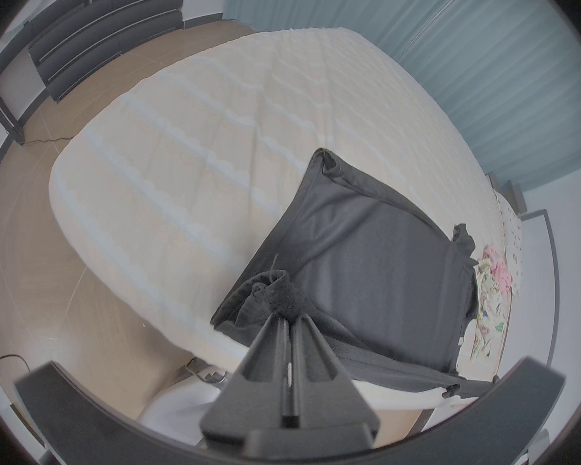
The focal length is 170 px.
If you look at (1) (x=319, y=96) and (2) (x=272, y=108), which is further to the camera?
(1) (x=319, y=96)

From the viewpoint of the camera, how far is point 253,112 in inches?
8.68

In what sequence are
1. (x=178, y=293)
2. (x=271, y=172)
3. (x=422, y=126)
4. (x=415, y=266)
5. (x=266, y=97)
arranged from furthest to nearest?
(x=422, y=126)
(x=415, y=266)
(x=266, y=97)
(x=271, y=172)
(x=178, y=293)

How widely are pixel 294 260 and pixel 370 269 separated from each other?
119 mm

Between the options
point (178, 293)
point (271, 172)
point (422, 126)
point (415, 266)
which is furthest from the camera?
point (422, 126)

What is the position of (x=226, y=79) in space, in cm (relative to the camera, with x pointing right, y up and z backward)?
(-10.9, 26.0, -21.7)

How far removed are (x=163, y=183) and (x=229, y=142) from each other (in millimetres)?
97

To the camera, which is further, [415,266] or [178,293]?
[415,266]

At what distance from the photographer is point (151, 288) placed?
141 mm

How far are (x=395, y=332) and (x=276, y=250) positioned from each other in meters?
0.231

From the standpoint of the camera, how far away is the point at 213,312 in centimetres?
15.8

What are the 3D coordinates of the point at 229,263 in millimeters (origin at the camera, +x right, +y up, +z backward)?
(-63, -33, -173)

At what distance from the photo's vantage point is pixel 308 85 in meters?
0.284

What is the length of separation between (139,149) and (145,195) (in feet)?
0.222

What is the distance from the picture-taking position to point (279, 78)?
262 millimetres

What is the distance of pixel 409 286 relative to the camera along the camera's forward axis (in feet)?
0.829

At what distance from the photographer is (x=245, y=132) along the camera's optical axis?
0.210 m

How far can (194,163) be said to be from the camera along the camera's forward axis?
0.179 m

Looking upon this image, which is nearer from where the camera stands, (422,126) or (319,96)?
(319,96)

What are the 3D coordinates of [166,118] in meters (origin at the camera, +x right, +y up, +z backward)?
(-0.169, 0.154, -0.174)

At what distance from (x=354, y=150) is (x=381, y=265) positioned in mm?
197

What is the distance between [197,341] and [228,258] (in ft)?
0.323

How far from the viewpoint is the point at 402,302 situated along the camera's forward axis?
0.240 m
